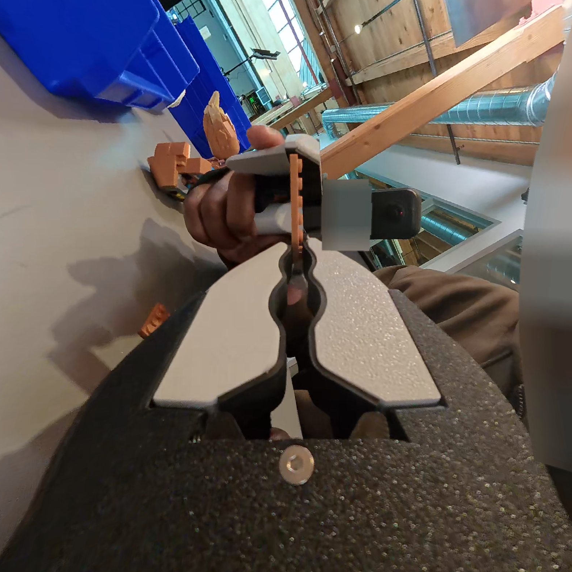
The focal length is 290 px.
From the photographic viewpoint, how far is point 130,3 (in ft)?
0.62

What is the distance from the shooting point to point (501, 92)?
6.555 ft

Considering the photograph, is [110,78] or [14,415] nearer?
[14,415]

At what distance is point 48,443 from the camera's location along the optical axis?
4.20 inches

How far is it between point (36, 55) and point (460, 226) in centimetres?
424.5

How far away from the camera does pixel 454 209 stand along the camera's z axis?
2861 mm

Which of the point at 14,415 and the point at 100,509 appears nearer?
the point at 100,509

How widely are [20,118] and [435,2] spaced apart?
440.0 cm

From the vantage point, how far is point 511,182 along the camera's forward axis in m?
2.66

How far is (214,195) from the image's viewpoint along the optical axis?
0.722 ft

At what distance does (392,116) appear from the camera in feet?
5.43

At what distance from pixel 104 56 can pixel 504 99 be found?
2728mm

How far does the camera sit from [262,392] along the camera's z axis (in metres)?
0.07

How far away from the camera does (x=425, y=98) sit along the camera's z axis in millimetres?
1630

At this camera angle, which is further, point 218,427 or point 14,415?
point 14,415

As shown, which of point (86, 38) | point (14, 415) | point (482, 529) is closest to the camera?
point (482, 529)

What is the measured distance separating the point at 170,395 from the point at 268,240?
181 millimetres

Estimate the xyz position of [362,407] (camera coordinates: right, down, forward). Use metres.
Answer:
(0.017, 0.027, 0.067)

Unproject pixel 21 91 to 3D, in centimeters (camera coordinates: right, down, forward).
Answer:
(-17.1, -12.7, 18.9)

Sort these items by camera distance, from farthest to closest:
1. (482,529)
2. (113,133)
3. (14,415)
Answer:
(113,133)
(14,415)
(482,529)

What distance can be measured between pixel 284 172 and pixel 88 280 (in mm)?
126

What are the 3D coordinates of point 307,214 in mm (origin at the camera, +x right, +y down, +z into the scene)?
(18, -59, 232)

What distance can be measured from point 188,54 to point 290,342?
0.40 m
